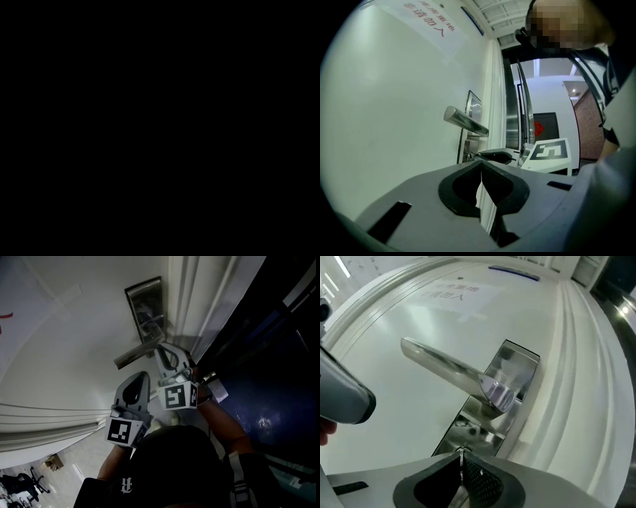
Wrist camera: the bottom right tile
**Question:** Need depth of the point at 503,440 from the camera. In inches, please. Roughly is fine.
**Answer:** The point at 503,440 sits about 5 inches away.

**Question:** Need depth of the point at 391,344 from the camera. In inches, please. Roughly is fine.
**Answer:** The point at 391,344 sits about 8 inches away.

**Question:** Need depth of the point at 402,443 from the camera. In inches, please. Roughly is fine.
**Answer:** The point at 402,443 sits about 4 inches away.

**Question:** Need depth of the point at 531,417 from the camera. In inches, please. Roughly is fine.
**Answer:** The point at 531,417 sits about 5 inches away.

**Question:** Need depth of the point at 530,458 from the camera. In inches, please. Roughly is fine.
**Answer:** The point at 530,458 sits about 4 inches away.

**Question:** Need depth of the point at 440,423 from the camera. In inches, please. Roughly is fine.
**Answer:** The point at 440,423 sits about 5 inches away.

